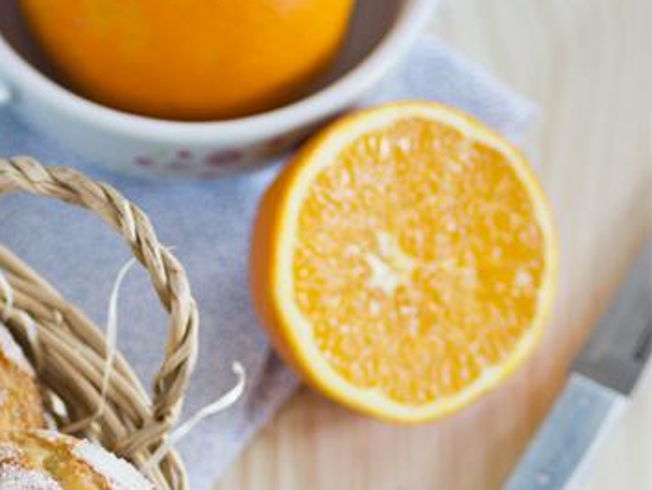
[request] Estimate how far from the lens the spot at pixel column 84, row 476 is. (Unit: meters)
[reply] 0.638 meters
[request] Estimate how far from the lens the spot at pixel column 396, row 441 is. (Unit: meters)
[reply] 0.758 meters
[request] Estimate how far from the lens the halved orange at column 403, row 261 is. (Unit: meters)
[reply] 0.741 meters
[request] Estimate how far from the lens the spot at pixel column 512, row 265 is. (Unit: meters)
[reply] 0.746 meters
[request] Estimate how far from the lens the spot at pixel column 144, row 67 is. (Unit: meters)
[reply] 0.726 meters
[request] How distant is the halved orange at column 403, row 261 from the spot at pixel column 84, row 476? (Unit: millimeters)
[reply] 140 millimeters
